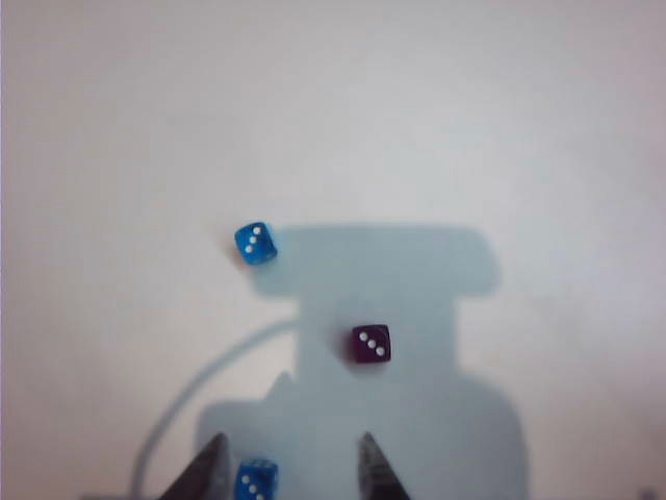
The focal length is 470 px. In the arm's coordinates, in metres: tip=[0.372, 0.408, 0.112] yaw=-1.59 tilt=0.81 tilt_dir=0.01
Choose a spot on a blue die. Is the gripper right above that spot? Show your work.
Blue die: at (255, 480)
Spot straight below the gripper: (320, 410)
Offset right in the image ≈ -0.018 m
Offset up in the image ≈ -0.020 m
Image right, in the arm's axes = (cos(yaw), sin(yaw)) = (cos(-1.59), sin(-1.59)) = (-0.019, -1.000)
Image up, in the arm's axes = (-sin(yaw), cos(yaw)) = (1.000, -0.019)
Move = offset right * image right + offset up * image up = -0.018 * (-0.019, -1.000) + (-0.020) * (1.000, -0.019) = (-0.020, 0.018) m
Target = tip + move = (0.372, 0.408) + (-0.020, 0.018) = (0.352, 0.426) m
Length of the move = sqrt((-0.020)^2 + 0.018^2) = 0.027 m
Lined up (within 0.02 m)? 0.027 >= 0.02, so no
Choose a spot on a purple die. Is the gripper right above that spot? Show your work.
Purple die: at (372, 345)
Spot straight below the gripper: (320, 410)
Offset right in the image ≈ 0.018 m
Offset up in the image ≈ 0.020 m
Image right, in the arm's axes = (cos(yaw), sin(yaw)) = (cos(-1.59), sin(-1.59)) = (-0.019, -1.000)
Image up, in the arm's axes = (-sin(yaw), cos(yaw)) = (1.000, -0.019)
Move = offset right * image right + offset up * image up = 0.018 * (-0.019, -1.000) + 0.020 * (1.000, -0.019) = (0.020, -0.018) m
Target = tip + move = (0.372, 0.408) + (0.020, -0.018) = (0.392, 0.390) m
Length of the move = sqrt(0.020^2 + (-0.018)^2) = 0.027 m
Lined up (within 0.02 m)? 0.027 >= 0.02, so no
